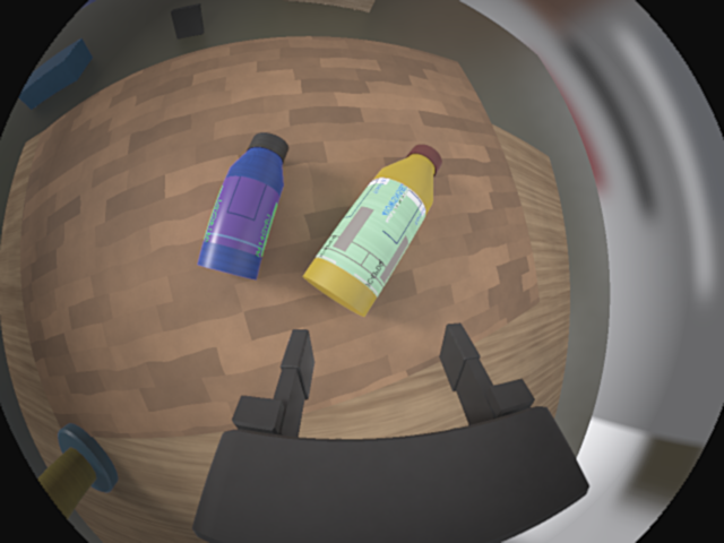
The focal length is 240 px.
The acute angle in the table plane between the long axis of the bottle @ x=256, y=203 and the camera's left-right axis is 77 degrees.
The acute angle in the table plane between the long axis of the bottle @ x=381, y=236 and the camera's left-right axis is 56 degrees.
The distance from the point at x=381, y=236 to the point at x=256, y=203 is 80 millimeters.
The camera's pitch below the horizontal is 72 degrees.
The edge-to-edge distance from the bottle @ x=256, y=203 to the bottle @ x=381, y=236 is 30 millimeters.
